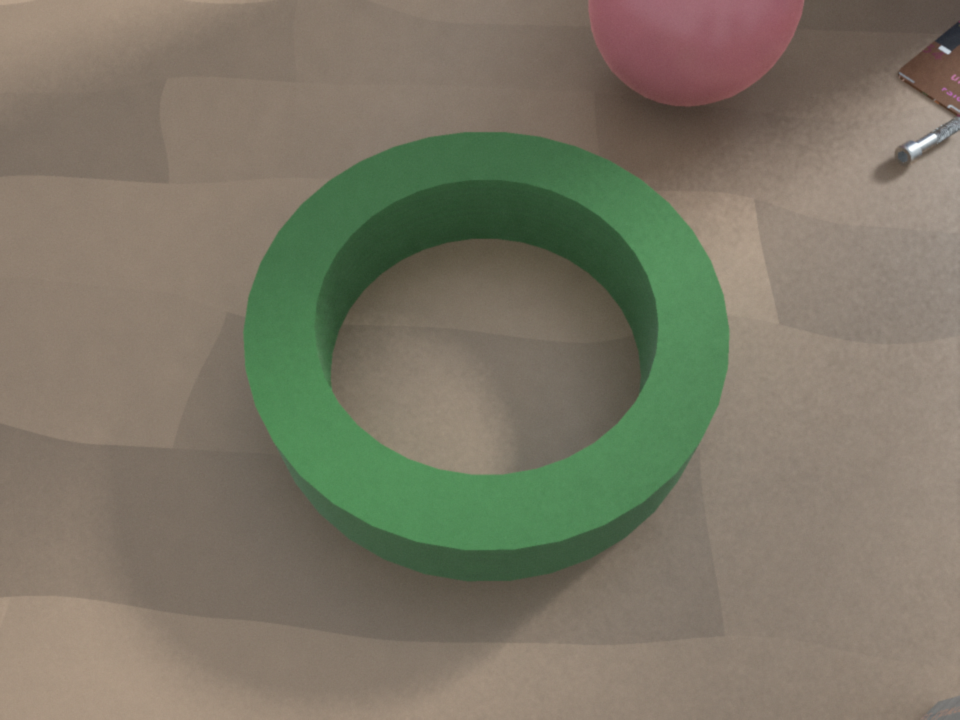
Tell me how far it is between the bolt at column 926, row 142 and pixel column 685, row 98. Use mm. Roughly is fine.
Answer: about 70 mm
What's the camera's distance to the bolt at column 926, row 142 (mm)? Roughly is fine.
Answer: about 242 mm
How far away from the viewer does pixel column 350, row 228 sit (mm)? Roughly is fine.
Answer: about 204 mm
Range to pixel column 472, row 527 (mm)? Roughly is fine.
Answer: about 169 mm
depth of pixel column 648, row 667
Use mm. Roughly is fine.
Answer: about 180 mm
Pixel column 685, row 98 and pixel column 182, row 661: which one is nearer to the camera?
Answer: pixel column 182, row 661
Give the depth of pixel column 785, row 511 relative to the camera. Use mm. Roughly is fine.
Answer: about 196 mm
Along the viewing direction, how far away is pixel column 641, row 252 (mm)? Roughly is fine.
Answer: about 200 mm
